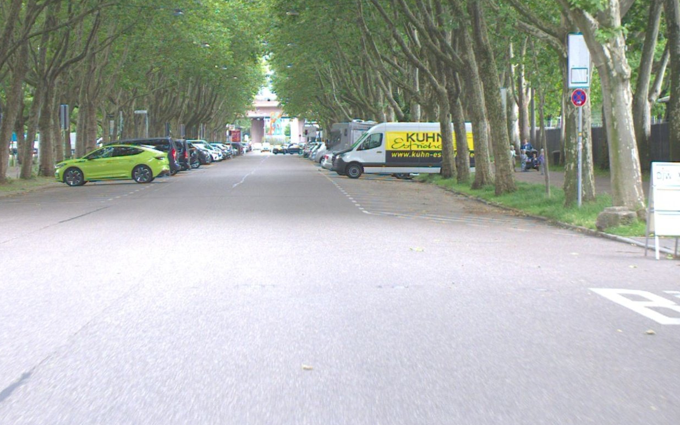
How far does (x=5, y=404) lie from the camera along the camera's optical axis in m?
11.1

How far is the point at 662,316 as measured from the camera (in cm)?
1728

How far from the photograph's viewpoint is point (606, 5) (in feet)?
124

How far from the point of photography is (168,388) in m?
11.6

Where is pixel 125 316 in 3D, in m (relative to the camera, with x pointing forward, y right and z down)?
(16.55, -1.89, 0.90)

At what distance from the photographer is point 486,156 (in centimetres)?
7483

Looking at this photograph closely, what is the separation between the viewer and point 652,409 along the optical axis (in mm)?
11039

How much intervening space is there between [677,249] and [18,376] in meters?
18.1

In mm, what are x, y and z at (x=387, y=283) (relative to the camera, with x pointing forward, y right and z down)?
(20582, 514, 765)

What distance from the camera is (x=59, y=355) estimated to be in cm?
1338

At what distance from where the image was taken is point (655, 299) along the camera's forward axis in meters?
19.6

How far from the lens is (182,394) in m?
11.3

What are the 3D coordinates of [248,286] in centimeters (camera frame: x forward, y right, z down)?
(2015, -97, 79)
